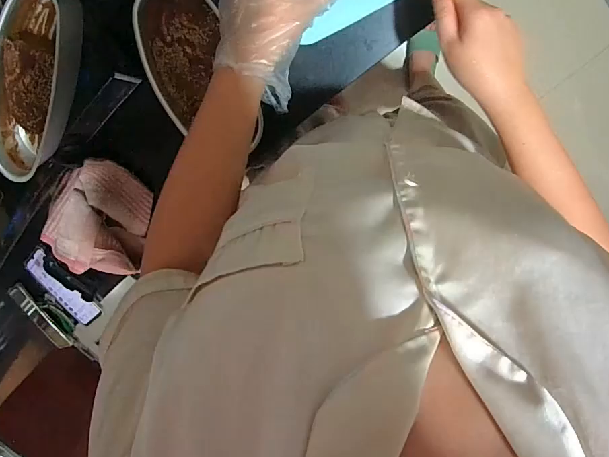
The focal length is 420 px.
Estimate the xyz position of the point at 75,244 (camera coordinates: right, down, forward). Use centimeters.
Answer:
(-31.7, 3.2, 51.3)

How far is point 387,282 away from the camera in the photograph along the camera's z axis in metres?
0.21

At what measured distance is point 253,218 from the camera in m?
0.24

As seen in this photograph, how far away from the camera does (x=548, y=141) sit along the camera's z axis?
32.7 cm

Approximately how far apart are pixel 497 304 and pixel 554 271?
3.6 centimetres

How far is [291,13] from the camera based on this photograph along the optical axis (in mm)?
325

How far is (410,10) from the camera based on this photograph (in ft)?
1.34

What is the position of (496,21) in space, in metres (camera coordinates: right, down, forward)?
(0.167, -0.181, 0.303)

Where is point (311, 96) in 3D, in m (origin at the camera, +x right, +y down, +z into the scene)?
(0.006, -0.154, 0.470)

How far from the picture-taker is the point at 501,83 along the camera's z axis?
0.31 m

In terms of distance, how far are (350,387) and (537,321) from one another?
0.324 ft

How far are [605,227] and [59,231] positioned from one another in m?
0.67

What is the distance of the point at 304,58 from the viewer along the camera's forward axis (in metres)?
0.45

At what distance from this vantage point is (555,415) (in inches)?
6.01

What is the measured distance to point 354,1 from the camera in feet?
1.33
